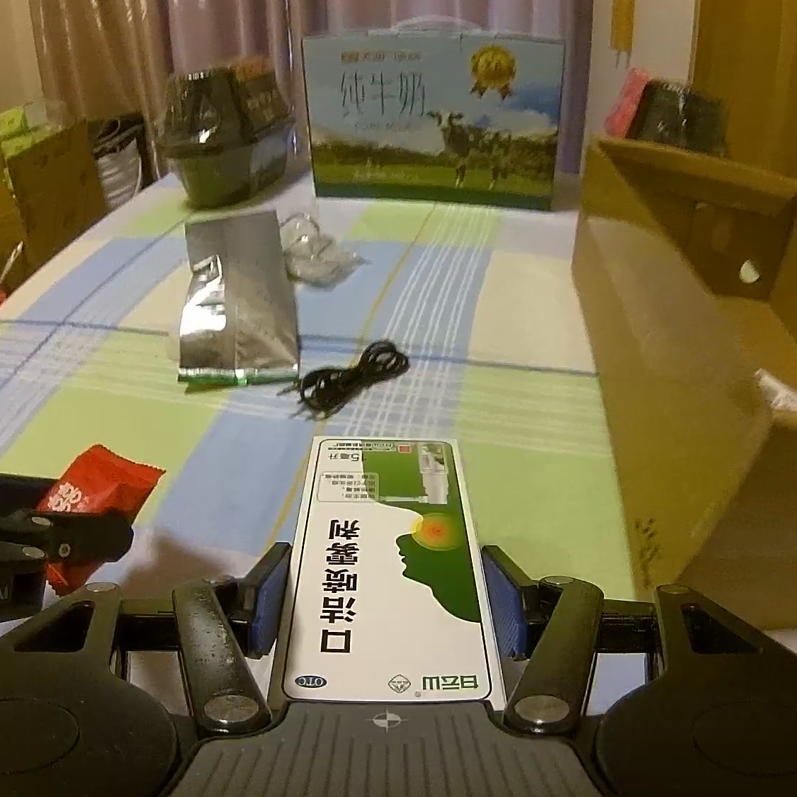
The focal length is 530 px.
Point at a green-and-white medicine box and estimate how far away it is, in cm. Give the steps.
Pixel: (387, 577)
Endpoints: (292, 569), (483, 573)
Apparent span = √((483 − 292)² + (573 − 569)²) = 191 px
Real span ≈ 4.2 cm
Depth = focal length × real span ÷ apparent span = 530 × 4.2 ÷ 191 = 11.7 cm
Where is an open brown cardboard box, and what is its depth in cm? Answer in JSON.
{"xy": [705, 379], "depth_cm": 15.8}
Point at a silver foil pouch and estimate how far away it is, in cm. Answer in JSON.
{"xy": [239, 308], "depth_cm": 32.3}
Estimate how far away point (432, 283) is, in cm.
40.1
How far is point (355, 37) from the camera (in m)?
0.429
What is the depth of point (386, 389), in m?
0.307
